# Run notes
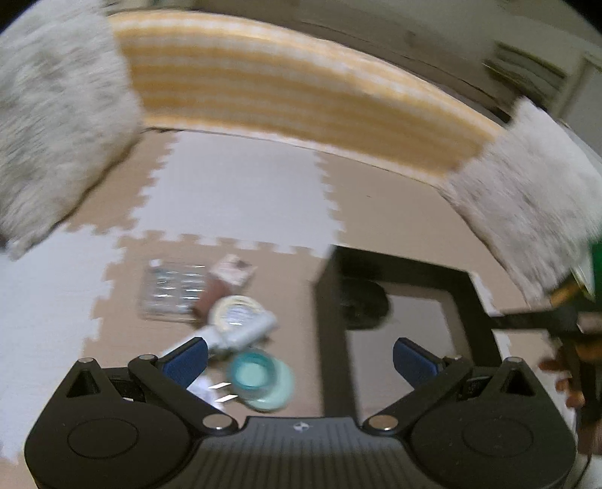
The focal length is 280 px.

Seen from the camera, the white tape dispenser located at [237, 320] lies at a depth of 25.4 cm.
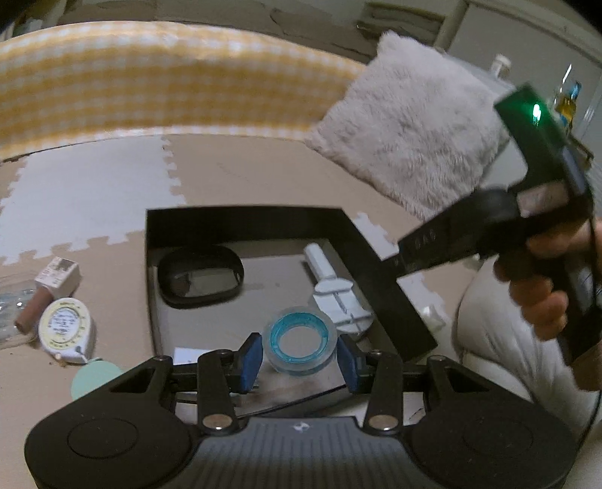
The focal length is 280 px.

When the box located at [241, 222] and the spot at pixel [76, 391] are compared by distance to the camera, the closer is the spot at pixel [76, 391].
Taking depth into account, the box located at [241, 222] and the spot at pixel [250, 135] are 37.7 cm apart.
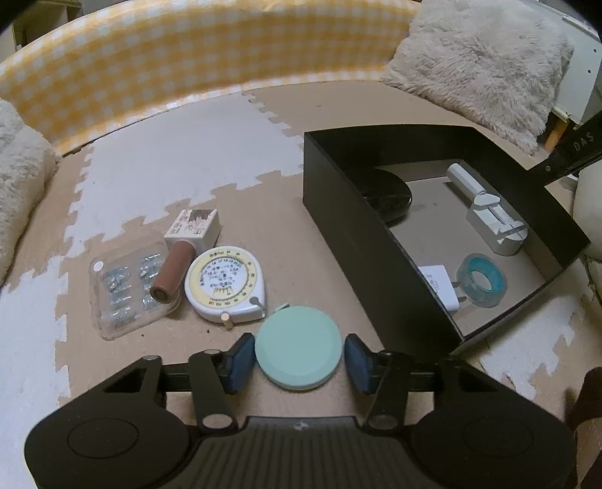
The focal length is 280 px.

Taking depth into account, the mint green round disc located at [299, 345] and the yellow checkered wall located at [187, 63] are 46.5 cm apart.
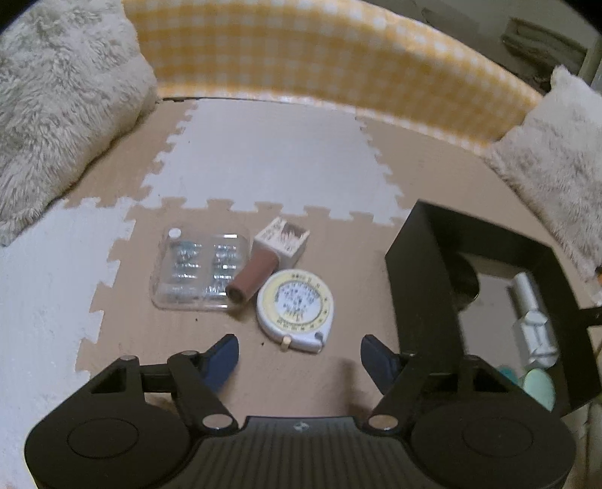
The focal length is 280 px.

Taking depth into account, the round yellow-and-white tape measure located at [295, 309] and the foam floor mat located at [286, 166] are 19.3 cm apart.
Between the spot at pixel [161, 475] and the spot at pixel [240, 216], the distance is 22.6 cm.
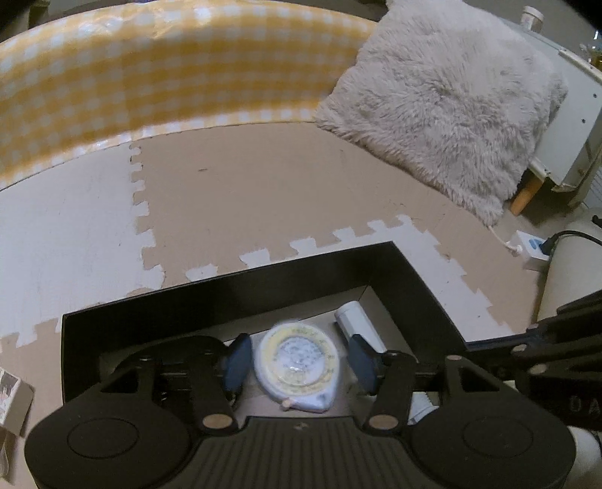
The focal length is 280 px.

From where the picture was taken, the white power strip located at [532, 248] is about 32.4 cm away.
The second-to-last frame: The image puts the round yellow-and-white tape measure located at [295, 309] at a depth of 18.1 cm.
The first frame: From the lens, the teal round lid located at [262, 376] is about 22.2 cm away.
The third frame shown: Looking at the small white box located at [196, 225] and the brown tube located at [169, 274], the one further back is the small white box.
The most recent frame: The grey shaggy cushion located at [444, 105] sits 31.1 cm from the camera.
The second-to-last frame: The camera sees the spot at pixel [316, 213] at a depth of 26.5 cm.
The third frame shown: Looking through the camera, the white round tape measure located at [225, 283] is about 17.1 cm away.
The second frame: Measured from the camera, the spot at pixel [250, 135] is 53.8 cm away.
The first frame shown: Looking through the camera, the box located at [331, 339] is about 24.1 cm away.
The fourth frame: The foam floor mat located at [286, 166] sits 30.5 cm from the camera.
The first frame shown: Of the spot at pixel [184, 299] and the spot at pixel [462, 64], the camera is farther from the spot at pixel [462, 64].
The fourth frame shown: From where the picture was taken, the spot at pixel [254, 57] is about 35.0 cm away.
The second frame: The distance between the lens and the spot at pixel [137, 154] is 37.6 cm.
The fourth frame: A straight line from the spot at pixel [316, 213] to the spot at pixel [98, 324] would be 21.3 cm long.
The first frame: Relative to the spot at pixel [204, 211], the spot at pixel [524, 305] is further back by 9.7 cm.
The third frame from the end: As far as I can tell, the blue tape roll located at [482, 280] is 19.2 cm from the camera.
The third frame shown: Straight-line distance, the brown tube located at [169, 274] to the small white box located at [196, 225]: 4.6 cm.
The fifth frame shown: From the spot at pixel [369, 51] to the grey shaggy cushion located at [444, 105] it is 16.4 cm.
